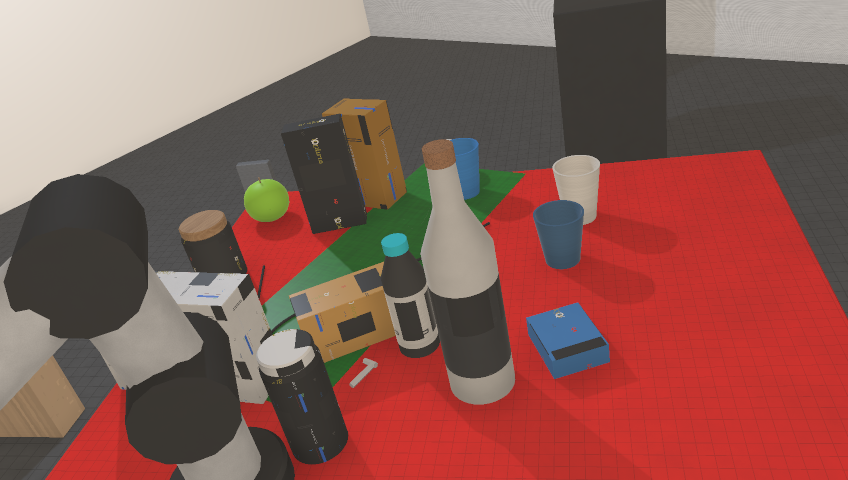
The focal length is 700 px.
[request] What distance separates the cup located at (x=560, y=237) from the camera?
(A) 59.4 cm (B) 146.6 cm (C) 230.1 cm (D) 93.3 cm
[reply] D
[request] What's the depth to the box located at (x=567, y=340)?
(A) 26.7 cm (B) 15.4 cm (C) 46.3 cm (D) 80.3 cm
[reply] D
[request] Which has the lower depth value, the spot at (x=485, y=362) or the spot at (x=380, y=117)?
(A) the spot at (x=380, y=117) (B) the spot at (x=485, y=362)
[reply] B
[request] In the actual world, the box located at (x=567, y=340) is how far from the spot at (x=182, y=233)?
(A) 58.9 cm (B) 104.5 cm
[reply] A
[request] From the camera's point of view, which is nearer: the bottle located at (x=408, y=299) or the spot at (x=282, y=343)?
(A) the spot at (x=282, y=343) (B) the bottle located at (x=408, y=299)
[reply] A
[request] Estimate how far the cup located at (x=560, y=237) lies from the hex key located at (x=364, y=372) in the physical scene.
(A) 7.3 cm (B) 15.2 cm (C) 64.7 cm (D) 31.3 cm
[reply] D
